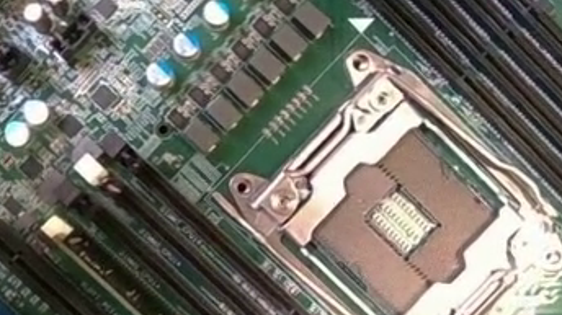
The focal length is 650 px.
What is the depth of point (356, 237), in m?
0.216
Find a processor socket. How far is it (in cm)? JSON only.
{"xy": [397, 219], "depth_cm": 21.8}
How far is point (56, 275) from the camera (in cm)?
21.5
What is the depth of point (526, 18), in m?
0.209
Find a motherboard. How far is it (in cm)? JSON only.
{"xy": [223, 186], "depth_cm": 21.6}
